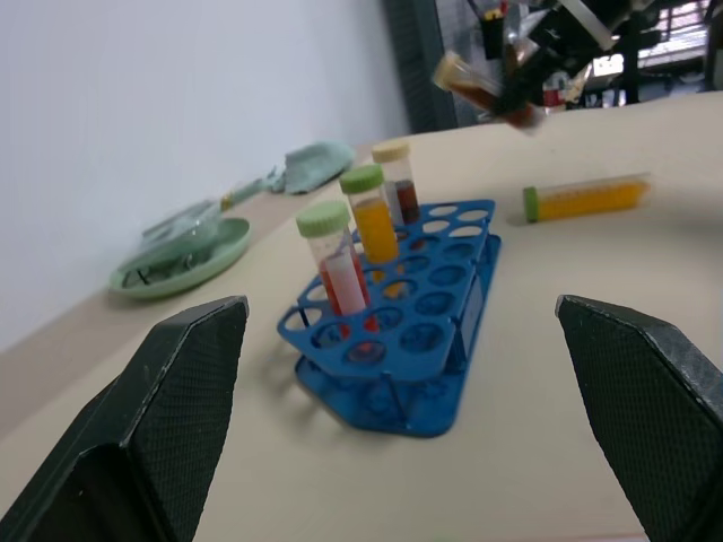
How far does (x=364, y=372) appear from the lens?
249mm

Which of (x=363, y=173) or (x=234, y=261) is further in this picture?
(x=234, y=261)

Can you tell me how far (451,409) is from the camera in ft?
0.851

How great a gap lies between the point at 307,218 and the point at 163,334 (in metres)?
0.206

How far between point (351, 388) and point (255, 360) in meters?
0.101

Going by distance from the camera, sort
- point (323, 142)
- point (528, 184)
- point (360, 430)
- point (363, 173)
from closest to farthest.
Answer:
1. point (360, 430)
2. point (363, 173)
3. point (528, 184)
4. point (323, 142)

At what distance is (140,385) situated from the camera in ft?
0.209

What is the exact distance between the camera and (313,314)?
1.152ft

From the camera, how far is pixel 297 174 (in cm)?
78.1

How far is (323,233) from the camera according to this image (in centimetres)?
27.4

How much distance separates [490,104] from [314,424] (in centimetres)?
31.7

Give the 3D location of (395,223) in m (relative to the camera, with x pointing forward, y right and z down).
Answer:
(0.413, 0.032, -0.046)

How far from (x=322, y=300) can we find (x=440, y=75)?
0.758ft

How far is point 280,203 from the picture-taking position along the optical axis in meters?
0.754

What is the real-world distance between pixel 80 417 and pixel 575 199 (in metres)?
0.448

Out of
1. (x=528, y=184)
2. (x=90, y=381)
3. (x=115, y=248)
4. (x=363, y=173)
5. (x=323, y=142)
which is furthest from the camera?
(x=323, y=142)

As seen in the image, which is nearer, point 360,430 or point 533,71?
point 360,430

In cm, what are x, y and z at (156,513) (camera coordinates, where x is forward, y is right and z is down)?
(6.2, -2.9, 3.4)

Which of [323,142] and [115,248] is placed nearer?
[115,248]

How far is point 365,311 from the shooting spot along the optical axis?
11.87 inches

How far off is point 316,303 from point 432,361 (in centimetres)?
11.5

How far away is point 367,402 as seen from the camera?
11.15 inches

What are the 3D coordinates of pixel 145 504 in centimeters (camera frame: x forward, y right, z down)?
(6.0, -2.9, 3.2)
